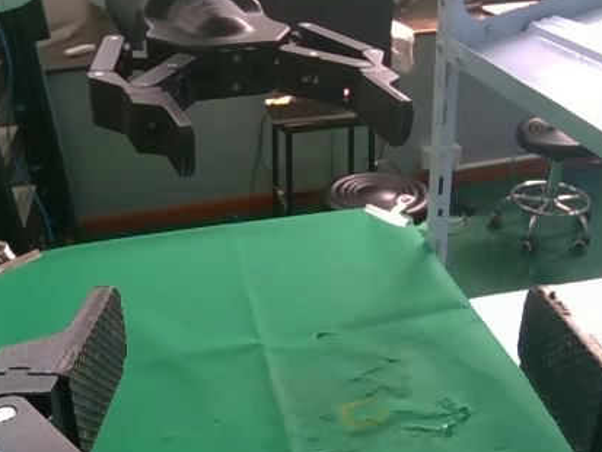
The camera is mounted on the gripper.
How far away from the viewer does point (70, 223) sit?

about 217.7 cm

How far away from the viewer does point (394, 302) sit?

about 75.9 cm

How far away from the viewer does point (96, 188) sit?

about 243.6 cm

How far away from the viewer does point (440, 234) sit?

about 85.1 cm

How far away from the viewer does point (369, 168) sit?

about 248.7 cm

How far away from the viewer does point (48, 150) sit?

about 204.6 cm

